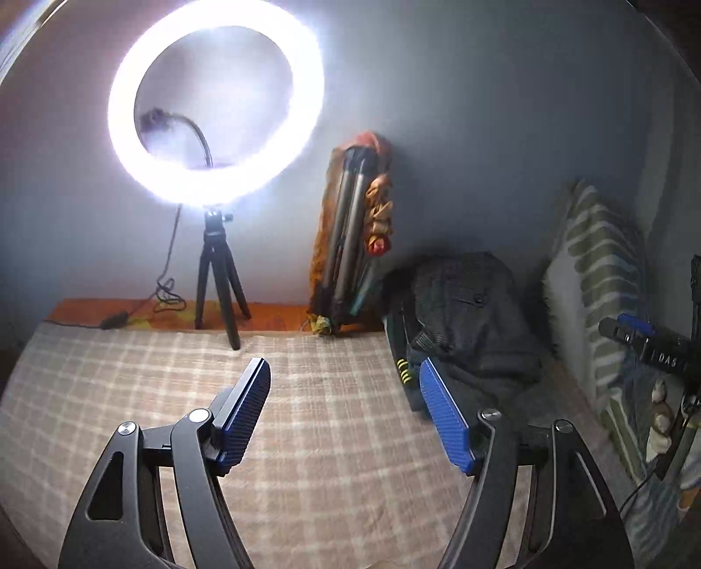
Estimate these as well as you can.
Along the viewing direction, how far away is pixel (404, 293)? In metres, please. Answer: 0.445
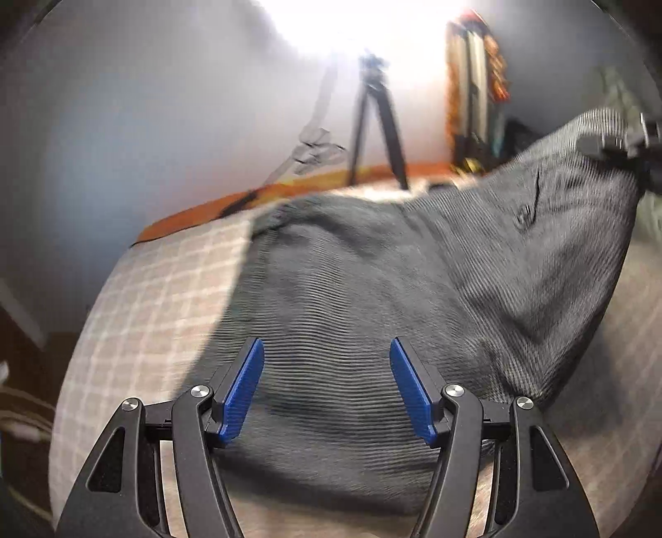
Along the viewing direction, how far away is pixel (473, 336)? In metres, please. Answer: 0.159
